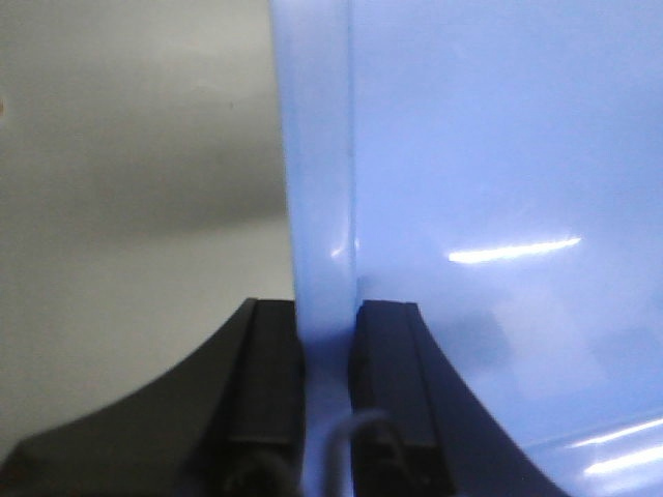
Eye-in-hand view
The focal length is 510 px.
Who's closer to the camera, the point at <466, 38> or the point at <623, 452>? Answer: the point at <466, 38>
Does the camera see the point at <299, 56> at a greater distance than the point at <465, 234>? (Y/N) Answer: N
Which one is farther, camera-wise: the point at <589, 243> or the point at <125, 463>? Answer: the point at <589, 243>
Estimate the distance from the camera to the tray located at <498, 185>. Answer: roughly 152 millimeters
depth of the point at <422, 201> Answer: roughly 149 millimeters
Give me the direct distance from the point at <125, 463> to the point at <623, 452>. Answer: roughly 194 millimeters
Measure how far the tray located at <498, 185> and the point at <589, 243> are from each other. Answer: roughly 38 millimeters
